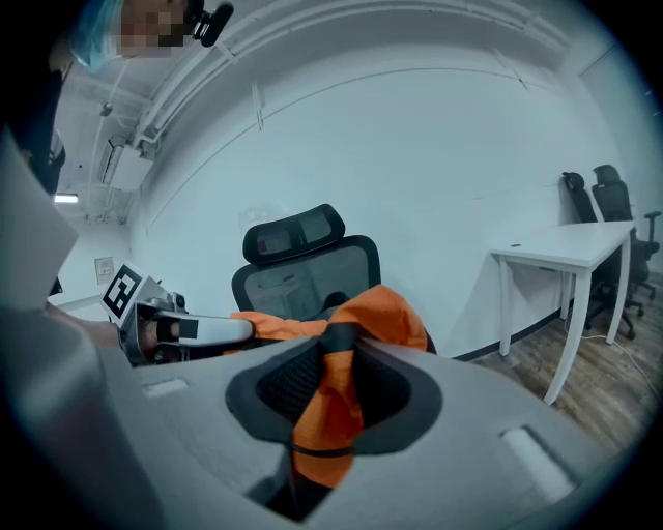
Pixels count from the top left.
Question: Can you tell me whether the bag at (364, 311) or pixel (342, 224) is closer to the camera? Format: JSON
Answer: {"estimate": "bag at (364, 311)"}

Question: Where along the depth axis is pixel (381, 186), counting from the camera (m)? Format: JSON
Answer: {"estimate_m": 0.841}

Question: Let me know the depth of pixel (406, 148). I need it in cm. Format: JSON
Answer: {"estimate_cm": 77.7}

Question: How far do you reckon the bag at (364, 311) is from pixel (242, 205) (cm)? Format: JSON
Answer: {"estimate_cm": 128.8}

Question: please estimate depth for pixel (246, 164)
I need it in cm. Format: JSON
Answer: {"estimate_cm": 103.2}

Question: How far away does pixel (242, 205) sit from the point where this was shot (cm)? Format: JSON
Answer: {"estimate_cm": 106.9}

